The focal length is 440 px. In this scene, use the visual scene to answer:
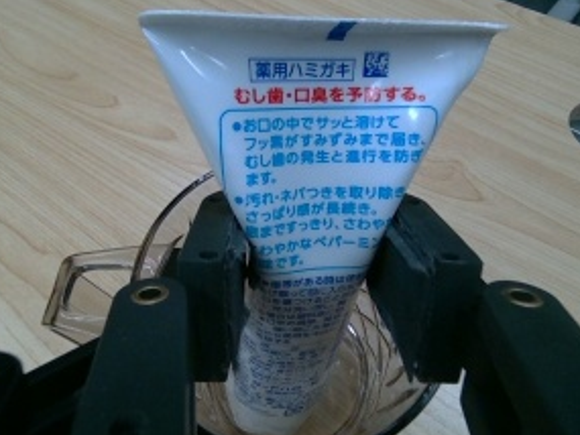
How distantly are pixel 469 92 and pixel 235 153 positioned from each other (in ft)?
0.782

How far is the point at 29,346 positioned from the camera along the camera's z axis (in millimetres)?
196

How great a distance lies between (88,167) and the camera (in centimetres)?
24.6

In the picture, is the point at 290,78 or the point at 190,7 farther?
the point at 190,7

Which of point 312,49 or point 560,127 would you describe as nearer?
point 312,49

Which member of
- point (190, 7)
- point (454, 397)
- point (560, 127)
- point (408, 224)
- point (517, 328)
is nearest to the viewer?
point (517, 328)

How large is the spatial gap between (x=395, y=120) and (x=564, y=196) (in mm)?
200

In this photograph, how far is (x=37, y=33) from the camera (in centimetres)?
30.7

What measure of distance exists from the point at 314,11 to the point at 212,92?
27.6 cm

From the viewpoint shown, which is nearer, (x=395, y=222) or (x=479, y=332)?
(x=479, y=332)

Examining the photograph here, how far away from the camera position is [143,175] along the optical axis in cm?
24.3

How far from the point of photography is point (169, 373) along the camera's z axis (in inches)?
2.15

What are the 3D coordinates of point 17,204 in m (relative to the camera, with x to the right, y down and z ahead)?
(-0.148, -0.007, 0.234)

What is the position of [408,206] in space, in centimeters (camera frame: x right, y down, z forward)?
(2.5, -0.2, 9.6)

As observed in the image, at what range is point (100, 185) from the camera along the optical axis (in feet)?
0.785

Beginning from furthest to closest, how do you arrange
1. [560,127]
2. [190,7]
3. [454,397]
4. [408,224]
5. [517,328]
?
1. [190,7]
2. [560,127]
3. [454,397]
4. [408,224]
5. [517,328]

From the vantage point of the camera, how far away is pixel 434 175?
0.796ft

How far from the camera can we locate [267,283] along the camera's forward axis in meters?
0.091

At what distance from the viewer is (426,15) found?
315 mm

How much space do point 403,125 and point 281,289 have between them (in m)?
0.040

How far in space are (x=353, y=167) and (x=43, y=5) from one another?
34.8 centimetres

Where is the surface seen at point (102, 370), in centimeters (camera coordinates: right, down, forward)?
(-2.3, 1.9, 5.4)

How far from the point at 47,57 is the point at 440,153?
26.5 cm
